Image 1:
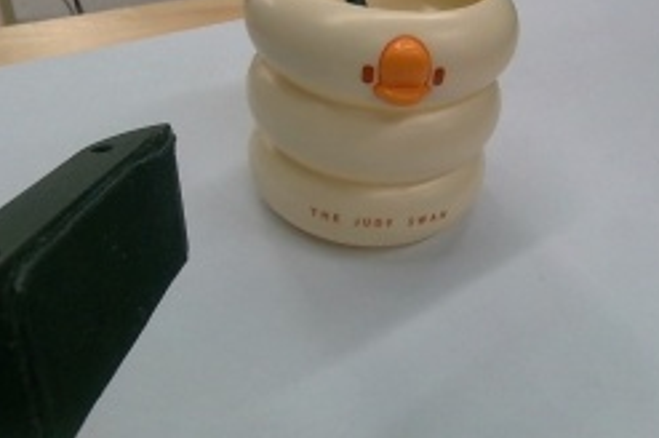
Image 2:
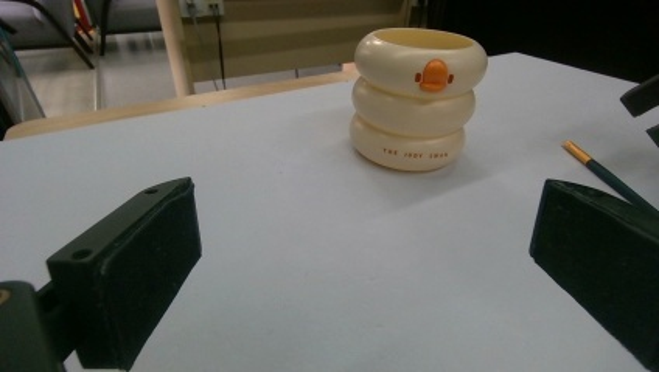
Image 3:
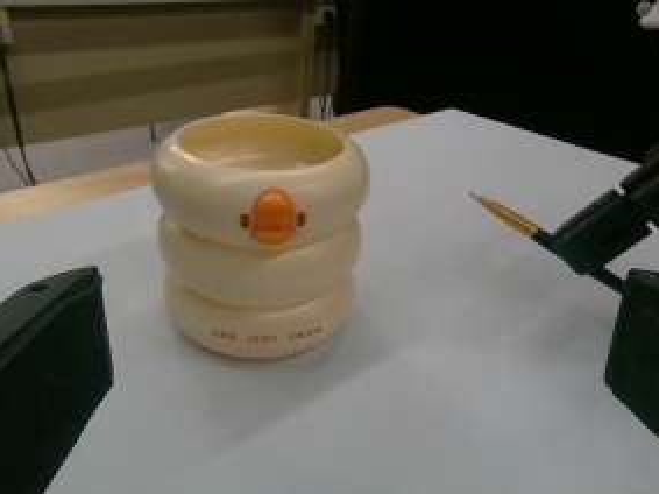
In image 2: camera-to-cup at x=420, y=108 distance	25 centimetres.
